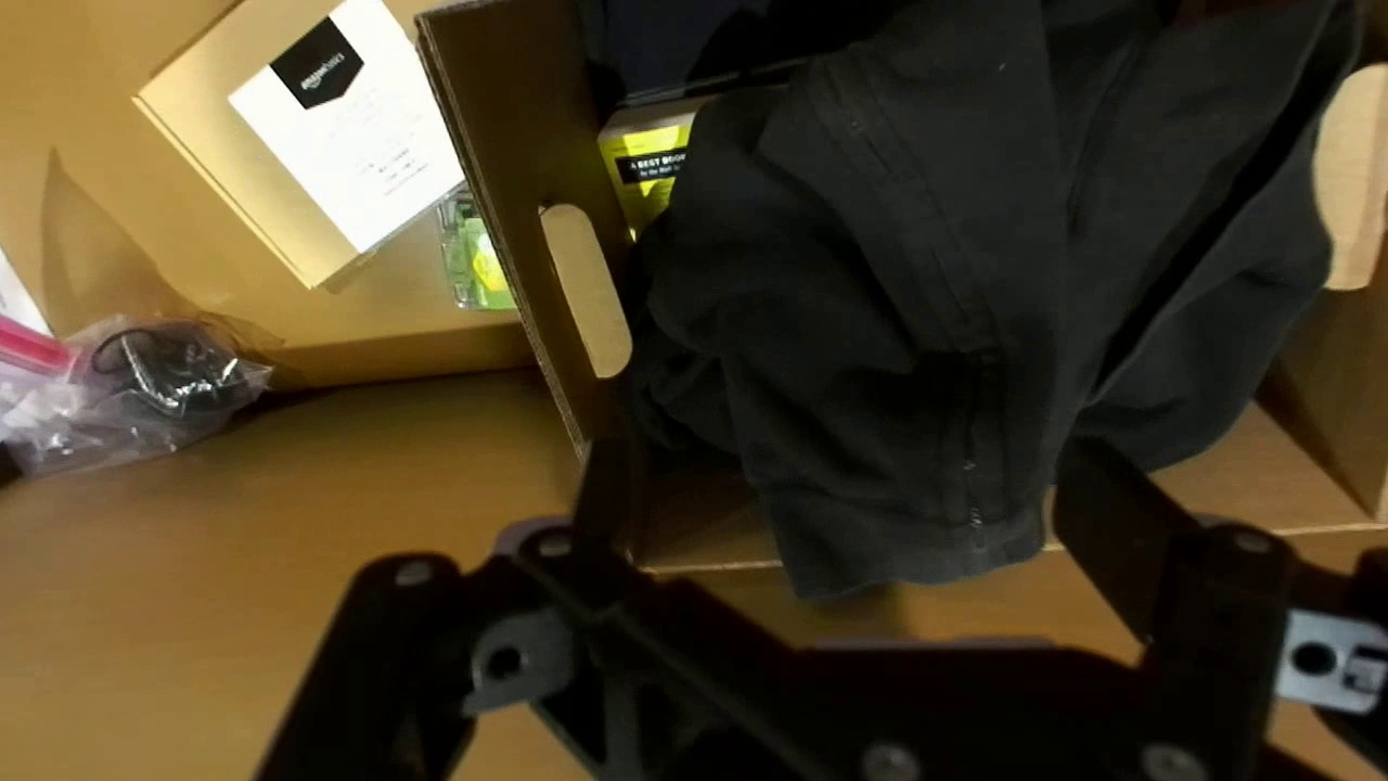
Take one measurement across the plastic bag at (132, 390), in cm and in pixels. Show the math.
Real span ≈ 11.7 cm
Edge pixels: (117, 318), (147, 458)
Span in pixels = sqrt((147 - 117)^2 + (458 - 318)^2) = 143 px
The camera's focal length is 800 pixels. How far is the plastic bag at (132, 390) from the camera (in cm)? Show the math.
Distance from the camera = focal length * real span / span in pixels = 800 * 11.7 / 143 = 65.5 cm
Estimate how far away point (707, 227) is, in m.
0.415
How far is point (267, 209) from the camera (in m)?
0.583
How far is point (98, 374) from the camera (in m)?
0.638
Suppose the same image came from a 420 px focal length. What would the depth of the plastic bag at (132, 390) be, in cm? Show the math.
Distance from the camera = focal length * real span / span in pixels = 420 * 11.7 / 143 = 34.4 cm
